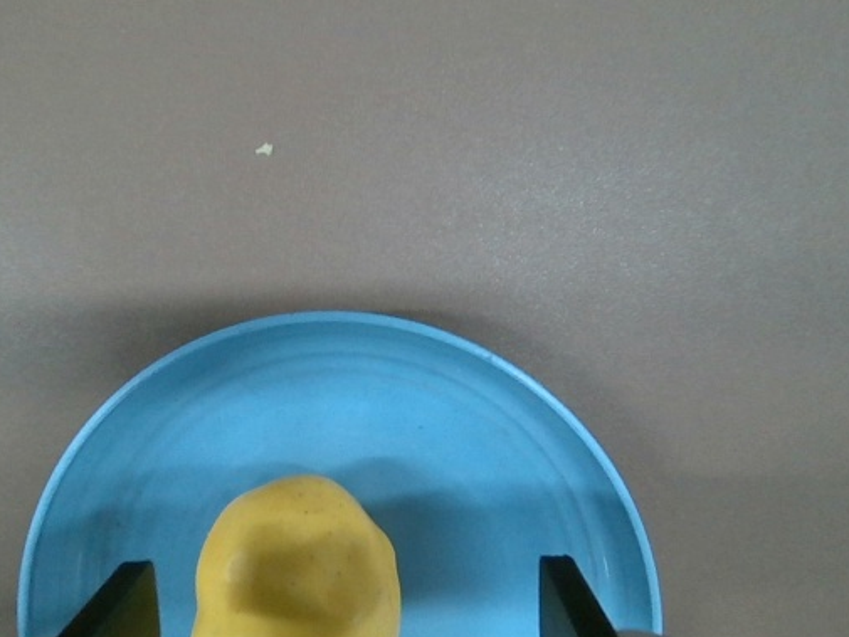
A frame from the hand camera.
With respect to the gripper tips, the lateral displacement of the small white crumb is 3 cm left.
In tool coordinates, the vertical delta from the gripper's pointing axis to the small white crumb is 12 cm up.
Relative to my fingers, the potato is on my left.
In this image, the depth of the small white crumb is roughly 21 cm.
